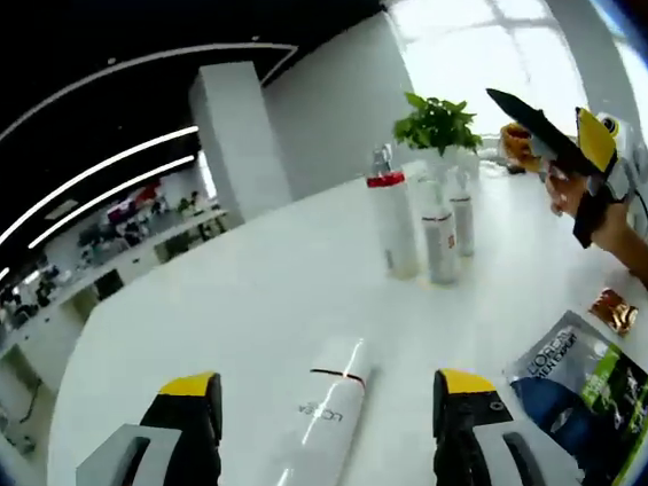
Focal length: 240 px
(1) what is the distance from camera to the white table located at 229,307 minus the distance to the white tube located at 321,415
Report lengths in millimeters.
Solution: 213 millimeters.
(2) what is the distance from camera to the potted plant located at 436,123 minus the distance to the red collar located at 385,180
Report lengths in millimeters.
Solution: 528 millimeters.
(3) what is the distance from camera to the surface at 276,100 minus the distance to the surface at 209,446
Report lengths in millimeters.
Solution: 3385 millimeters.
